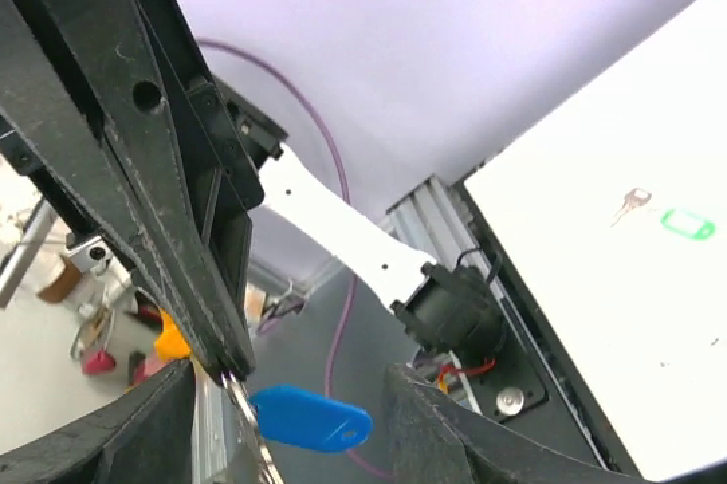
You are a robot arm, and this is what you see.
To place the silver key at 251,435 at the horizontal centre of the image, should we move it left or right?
right

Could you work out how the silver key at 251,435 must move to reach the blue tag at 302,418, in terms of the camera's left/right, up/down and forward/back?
right 0.5 inches, up 0.1 inches and forward 0.4 inches

